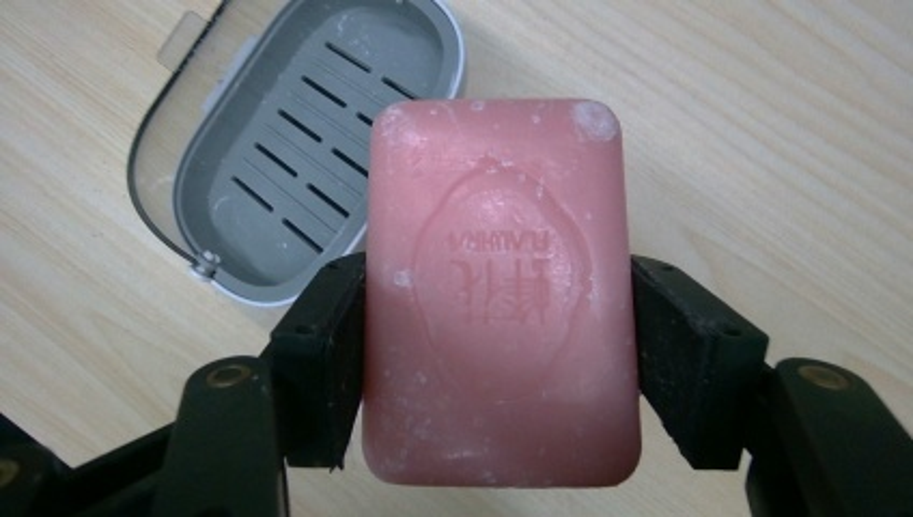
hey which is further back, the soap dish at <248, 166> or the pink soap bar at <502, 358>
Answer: soap dish
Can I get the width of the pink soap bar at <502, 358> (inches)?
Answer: 1.9
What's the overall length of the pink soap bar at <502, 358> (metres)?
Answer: 0.071
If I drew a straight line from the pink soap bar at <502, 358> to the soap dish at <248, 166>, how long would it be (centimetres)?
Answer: 14.7
